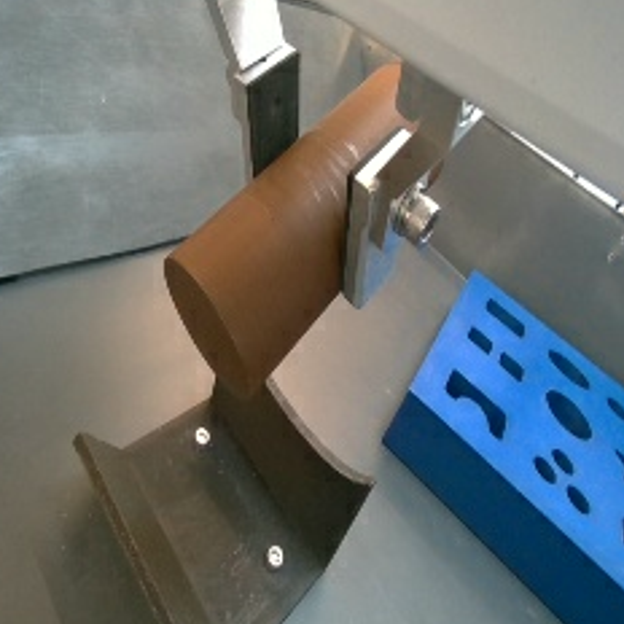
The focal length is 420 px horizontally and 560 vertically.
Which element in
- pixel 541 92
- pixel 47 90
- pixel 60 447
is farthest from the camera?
pixel 47 90

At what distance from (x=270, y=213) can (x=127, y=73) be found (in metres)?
0.334

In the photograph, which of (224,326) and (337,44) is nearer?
(224,326)

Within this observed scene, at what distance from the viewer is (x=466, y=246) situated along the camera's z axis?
23.56 inches

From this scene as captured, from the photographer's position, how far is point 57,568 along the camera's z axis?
0.212m

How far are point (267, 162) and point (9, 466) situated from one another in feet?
0.683

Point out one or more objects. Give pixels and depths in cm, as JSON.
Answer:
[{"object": "fixture", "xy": [216, 504], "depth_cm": 25.9}, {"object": "cylinder", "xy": [262, 262], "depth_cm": 12.1}]

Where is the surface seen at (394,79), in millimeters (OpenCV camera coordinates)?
(31, -66, 158)

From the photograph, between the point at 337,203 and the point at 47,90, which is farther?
the point at 47,90

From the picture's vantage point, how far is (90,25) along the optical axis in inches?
14.11

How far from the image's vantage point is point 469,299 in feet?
1.486

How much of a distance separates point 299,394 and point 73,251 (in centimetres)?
20.7

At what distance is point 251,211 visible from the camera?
0.412ft

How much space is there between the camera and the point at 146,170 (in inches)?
15.29

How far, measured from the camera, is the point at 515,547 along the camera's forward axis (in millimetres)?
316

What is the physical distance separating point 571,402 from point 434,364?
0.154m

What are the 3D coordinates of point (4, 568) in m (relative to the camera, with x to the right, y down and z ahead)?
(-0.155, 0.097, 0.204)

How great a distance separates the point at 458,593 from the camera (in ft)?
0.968
